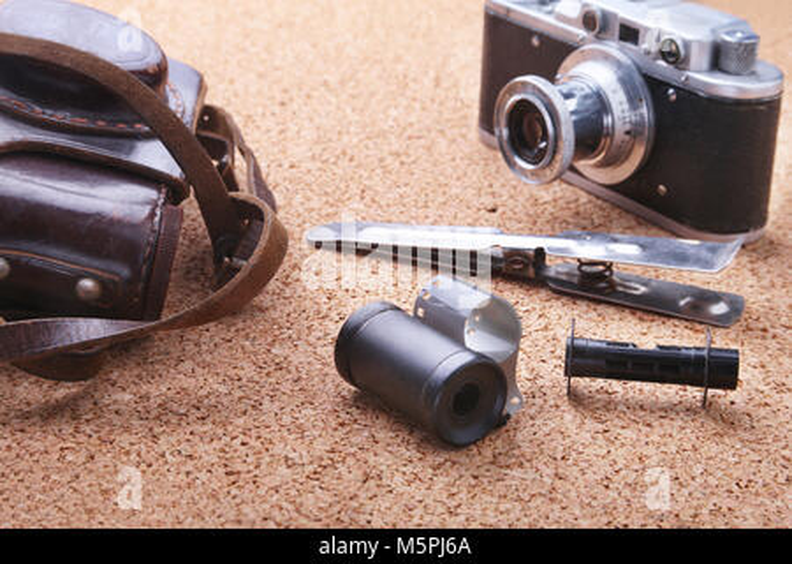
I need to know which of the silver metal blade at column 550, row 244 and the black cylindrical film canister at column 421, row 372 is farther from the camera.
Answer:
silver metal blade
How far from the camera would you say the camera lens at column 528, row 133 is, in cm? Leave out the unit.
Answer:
45.8
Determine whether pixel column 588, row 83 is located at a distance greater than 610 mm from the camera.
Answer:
No
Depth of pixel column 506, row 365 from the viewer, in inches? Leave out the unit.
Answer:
14.5
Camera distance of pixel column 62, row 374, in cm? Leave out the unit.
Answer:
38.1
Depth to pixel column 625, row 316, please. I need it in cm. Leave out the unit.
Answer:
41.4
